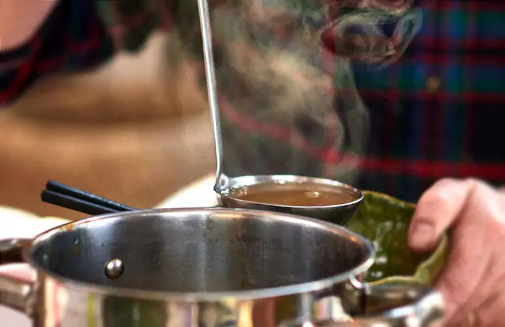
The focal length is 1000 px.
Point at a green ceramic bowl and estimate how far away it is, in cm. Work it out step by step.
Location: (394, 243)
Edges: (363, 192), (429, 284)
Size in the image = sqrt((429 - 363)**2 + (284 - 192)**2) = 113 px
Real size ~ 8.4 cm
Distance = focal length * real size / size in the image = 1000 * 8.4 / 113 = 74.3 cm
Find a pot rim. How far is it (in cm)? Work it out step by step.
Location: (202, 297)
Edges: (25, 260), (373, 262)
Size in the image = sqrt((373 - 25)**2 + (262 - 260)**2) = 348 px
Real size ~ 17.4 cm
Distance = focal length * real size / size in the image = 1000 * 17.4 / 348 = 50.0 cm
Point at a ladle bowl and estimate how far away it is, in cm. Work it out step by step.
Location: (295, 184)
Edges: (216, 191), (360, 202)
Size in the image = sqrt((360 - 216)**2 + (202 - 191)**2) = 144 px
Real size ~ 10.4 cm
Distance = focal length * real size / size in the image = 1000 * 10.4 / 144 = 72.2 cm
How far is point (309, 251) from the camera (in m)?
0.592
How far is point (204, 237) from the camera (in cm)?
61.1
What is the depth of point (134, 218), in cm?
59.8
